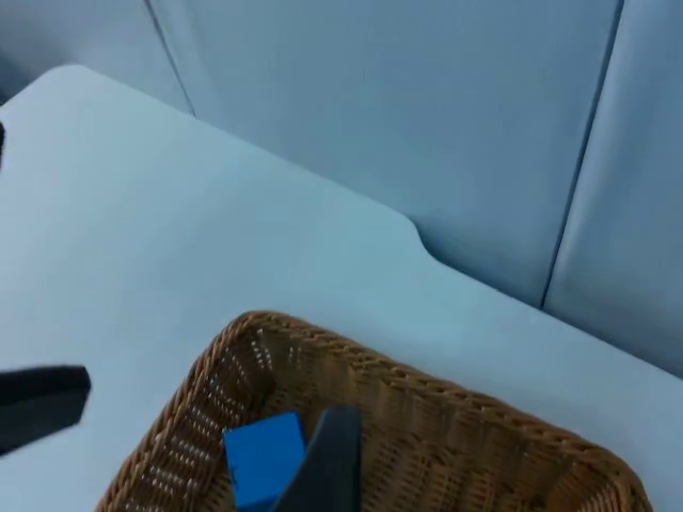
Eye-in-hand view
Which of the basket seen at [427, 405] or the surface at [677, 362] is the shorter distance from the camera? The basket seen at [427, 405]
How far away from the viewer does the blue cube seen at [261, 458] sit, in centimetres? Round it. 41 cm
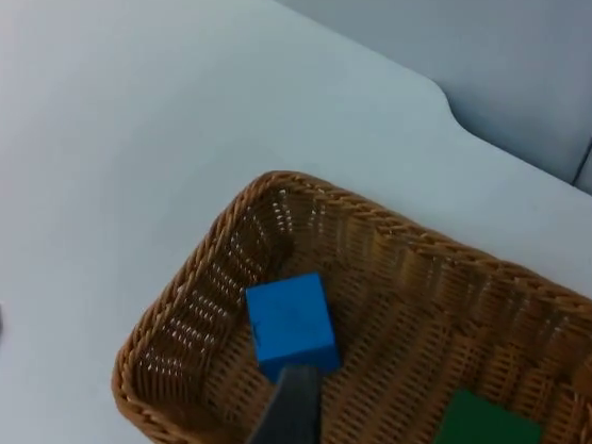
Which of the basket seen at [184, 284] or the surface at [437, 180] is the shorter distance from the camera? The basket seen at [184, 284]
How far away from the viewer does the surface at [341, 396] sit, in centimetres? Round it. 42 cm
